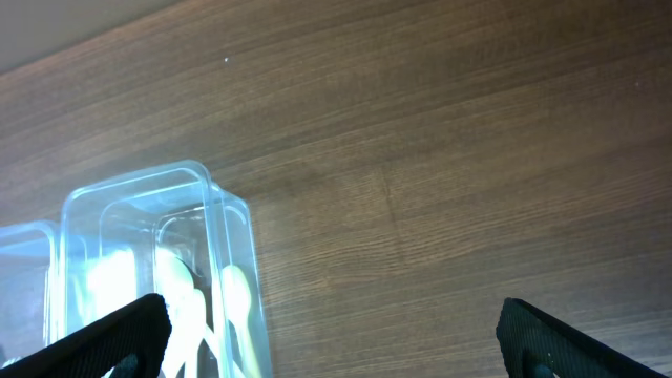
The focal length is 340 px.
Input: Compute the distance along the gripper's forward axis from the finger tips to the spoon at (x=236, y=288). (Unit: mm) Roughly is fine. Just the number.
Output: 190
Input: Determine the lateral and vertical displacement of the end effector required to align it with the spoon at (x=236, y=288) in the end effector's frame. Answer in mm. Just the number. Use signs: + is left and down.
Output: [95, 157]
